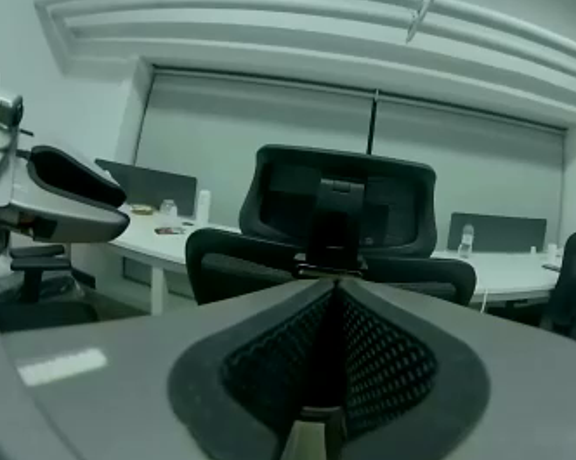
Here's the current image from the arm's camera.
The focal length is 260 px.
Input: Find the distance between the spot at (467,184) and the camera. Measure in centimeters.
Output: 155.7 cm
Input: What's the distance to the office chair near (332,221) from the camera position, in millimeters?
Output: 337 mm
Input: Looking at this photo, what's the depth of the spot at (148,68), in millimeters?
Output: 1672 mm
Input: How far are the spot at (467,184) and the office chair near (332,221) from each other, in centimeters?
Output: 172.8 cm
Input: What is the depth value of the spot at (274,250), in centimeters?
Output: 43.1 cm
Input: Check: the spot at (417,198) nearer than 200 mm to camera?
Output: no
